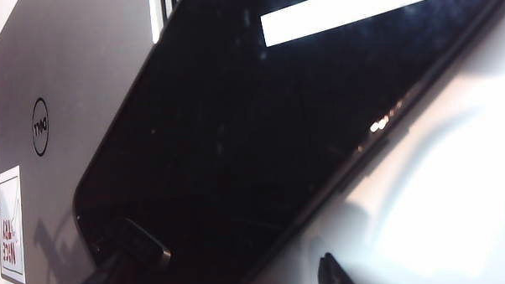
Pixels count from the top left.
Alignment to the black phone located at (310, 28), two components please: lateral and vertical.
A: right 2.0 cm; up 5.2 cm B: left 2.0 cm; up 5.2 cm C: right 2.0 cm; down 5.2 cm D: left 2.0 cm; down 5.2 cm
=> A: right 2.0 cm; up 5.2 cm
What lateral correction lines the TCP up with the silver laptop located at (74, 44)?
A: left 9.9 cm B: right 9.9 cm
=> A: left 9.9 cm
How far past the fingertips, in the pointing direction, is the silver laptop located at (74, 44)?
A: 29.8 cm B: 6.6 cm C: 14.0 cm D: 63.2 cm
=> C: 14.0 cm
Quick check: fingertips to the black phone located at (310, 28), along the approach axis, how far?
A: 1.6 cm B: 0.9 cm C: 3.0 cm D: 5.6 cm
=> C: 3.0 cm
